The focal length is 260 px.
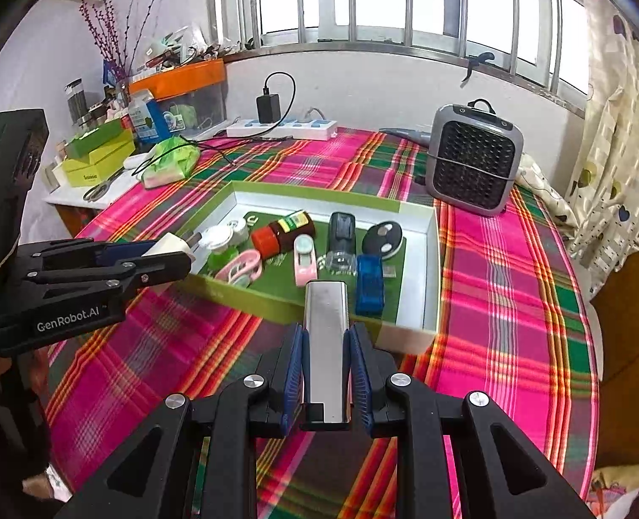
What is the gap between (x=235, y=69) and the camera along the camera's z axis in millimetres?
604

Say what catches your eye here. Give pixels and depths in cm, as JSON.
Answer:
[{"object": "windowsill", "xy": [282, 50], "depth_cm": 54.2}, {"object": "silver bar", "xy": [327, 346], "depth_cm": 11.2}]

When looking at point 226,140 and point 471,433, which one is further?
point 226,140

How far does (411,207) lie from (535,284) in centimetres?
16.6

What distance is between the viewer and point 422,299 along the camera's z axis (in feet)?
0.679

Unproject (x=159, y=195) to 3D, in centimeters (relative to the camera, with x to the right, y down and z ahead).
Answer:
(-26.8, -10.9, 36.9)

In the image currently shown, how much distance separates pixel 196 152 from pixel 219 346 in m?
0.413

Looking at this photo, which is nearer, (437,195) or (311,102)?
(437,195)

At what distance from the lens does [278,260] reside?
0.804ft

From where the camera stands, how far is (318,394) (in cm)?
9.6

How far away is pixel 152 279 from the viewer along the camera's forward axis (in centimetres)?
12.9

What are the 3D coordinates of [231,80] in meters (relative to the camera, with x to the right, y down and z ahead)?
(-0.272, -0.553, 0.631)

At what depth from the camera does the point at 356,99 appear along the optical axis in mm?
590

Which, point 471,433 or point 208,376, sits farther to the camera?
point 208,376

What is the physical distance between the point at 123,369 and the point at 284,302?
0.161 metres

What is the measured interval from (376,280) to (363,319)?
2.09 inches

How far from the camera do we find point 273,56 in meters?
0.557

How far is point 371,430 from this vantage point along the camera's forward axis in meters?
0.064
